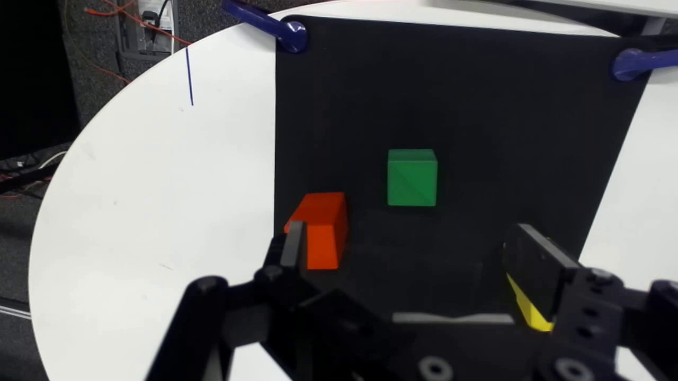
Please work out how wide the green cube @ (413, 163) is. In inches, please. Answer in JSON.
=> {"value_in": 1.9}
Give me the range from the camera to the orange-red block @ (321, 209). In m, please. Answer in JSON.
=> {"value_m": 0.393}
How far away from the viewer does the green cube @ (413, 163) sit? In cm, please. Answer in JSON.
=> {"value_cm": 36.6}
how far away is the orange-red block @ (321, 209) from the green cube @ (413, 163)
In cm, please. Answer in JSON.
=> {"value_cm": 10.9}
